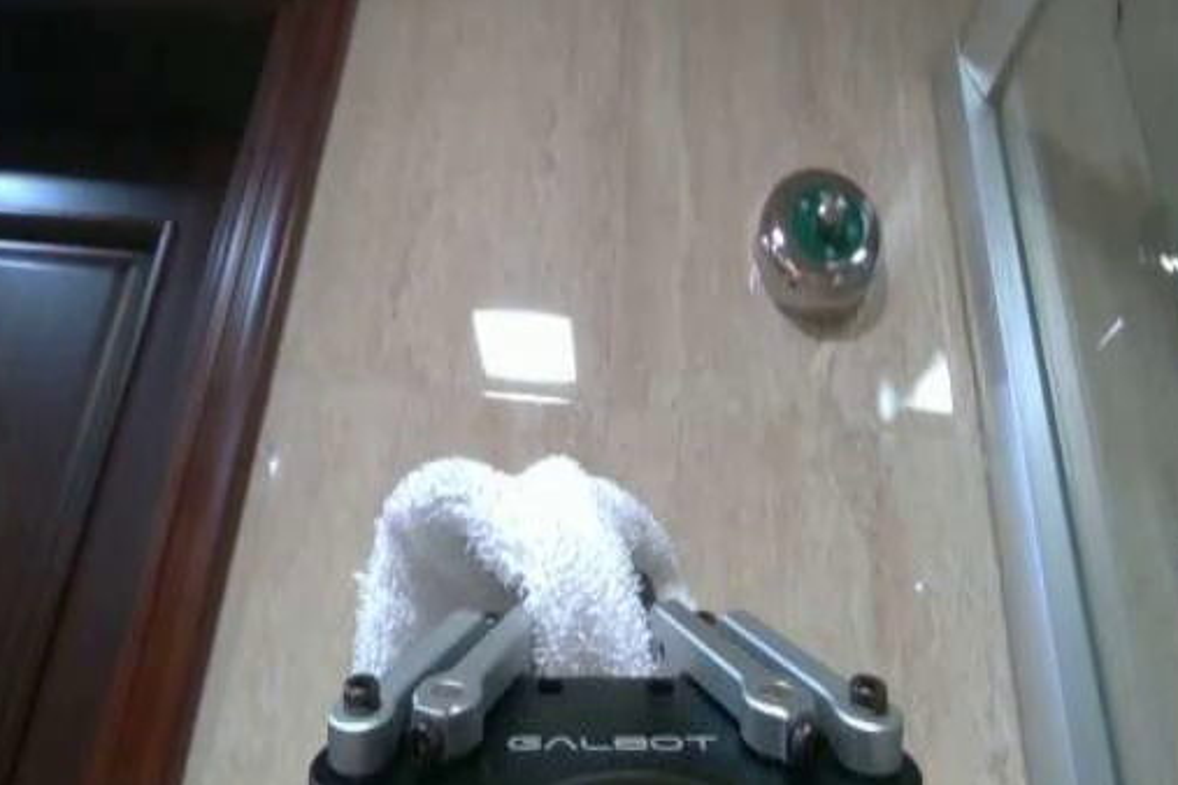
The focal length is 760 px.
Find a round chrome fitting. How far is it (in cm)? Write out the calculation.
Location: (816, 231)
Endpoints: (756, 241), (879, 249)
Span in the image = sqrt((879 - 756)**2 + (249 - 241)**2) = 123 px
Physical span ~ 8.9 cm
Depth = focal length * physical span / span in the image = 760 * 8.9 / 123 = 55.0 cm
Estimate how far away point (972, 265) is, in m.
0.57
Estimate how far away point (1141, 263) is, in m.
0.49
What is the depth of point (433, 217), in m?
0.61
